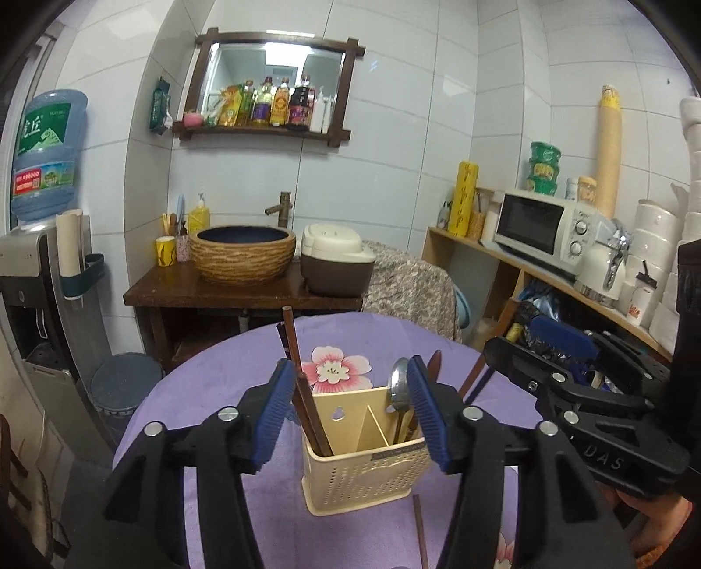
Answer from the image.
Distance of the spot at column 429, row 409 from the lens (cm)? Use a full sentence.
Along the camera's viewing axis, the spot at column 429, row 409 is 9.0 cm out.

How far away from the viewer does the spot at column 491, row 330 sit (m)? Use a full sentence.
In camera coordinates, the spot at column 491, row 330 has a depth of 1.056 m.

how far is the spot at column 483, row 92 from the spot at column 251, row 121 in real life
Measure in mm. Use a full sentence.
The vector from the spot at column 251, row 121 to the spot at column 483, row 92 has a length of 1220 mm.

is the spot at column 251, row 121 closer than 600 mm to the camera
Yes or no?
No

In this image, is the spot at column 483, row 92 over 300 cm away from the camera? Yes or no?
No

